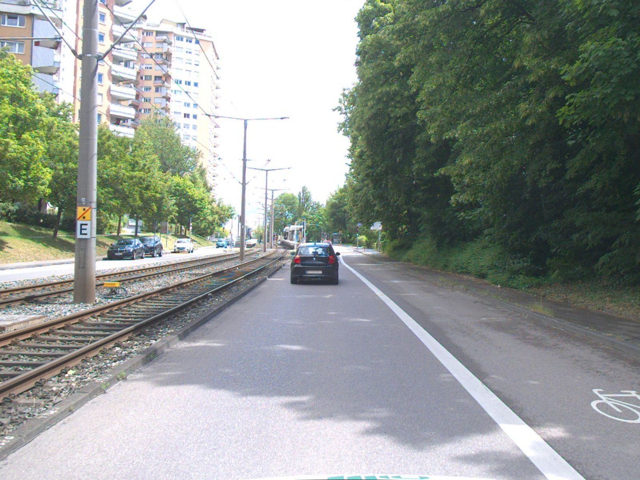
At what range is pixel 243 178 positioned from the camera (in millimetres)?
47928

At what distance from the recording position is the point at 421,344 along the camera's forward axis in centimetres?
964

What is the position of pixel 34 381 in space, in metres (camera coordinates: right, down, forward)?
(-3.03, 1.44, 7.00)

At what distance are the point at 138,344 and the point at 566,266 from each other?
1473 centimetres

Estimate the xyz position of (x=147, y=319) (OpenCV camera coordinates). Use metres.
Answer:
(-3.43, 1.52, 13.04)

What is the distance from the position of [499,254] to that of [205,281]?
1089 cm

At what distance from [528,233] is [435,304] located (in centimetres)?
611

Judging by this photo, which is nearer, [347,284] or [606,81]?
[606,81]

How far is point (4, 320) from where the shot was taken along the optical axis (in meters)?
11.3

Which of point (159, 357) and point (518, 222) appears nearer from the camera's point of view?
point (159, 357)

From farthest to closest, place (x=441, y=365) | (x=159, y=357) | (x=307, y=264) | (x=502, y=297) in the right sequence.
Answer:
1. (x=307, y=264)
2. (x=502, y=297)
3. (x=159, y=357)
4. (x=441, y=365)

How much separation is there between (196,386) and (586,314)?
8.90 meters

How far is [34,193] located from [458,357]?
35.4m

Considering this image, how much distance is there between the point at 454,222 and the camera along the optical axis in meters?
29.5

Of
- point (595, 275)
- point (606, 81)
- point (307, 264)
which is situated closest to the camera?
point (606, 81)

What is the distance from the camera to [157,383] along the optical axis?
6917 millimetres

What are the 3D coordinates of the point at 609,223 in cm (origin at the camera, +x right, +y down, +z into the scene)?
(731, -39, 1605)

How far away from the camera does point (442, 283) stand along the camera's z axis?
77.6 ft

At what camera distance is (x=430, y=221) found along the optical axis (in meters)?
35.3

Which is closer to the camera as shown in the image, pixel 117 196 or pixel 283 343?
pixel 283 343

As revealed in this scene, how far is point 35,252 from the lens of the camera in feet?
131

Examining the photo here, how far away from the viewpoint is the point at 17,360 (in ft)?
28.8

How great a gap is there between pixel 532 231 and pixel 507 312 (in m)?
7.00
